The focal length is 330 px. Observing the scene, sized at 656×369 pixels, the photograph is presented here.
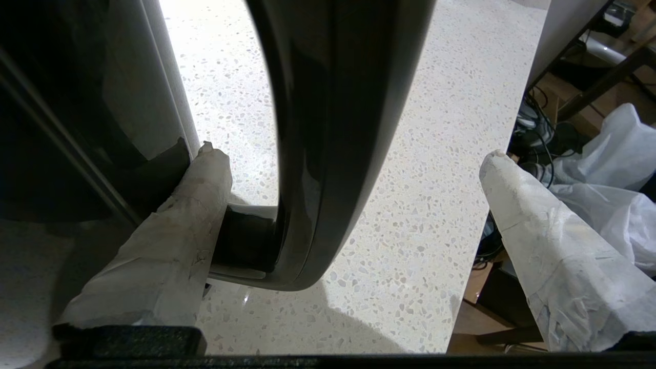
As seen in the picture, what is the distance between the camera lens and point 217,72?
259 mm

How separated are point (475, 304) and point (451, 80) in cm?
78.3

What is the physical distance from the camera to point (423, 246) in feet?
0.748

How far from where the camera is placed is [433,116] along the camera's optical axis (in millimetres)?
294

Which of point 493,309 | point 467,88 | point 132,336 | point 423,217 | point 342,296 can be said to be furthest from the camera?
point 493,309

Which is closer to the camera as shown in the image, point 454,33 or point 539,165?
point 454,33

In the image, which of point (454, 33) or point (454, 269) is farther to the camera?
point (454, 33)

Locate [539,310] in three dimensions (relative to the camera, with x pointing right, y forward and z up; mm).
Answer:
(54, 84, -33)

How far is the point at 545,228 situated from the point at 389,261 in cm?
13.8

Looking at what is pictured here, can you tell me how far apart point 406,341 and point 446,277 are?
52 mm

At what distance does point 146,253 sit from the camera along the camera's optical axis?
7.6 centimetres

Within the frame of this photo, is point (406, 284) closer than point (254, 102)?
Yes

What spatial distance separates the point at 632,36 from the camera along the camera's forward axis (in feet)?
5.643

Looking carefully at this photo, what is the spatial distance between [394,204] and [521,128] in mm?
952

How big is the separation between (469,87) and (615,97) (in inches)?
68.11

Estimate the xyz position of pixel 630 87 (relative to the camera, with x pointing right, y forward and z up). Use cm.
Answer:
(150.7, 164.6, 48.7)

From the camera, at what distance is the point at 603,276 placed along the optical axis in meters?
0.073

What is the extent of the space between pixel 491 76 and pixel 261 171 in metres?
0.263

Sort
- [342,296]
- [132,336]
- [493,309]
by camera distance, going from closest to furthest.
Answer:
1. [132,336]
2. [342,296]
3. [493,309]

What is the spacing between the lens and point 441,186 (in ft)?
0.843

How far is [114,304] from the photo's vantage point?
6.6 cm

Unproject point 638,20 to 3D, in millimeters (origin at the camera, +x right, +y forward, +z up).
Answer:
(1768, 1888, 942)

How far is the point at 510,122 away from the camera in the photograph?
312 mm
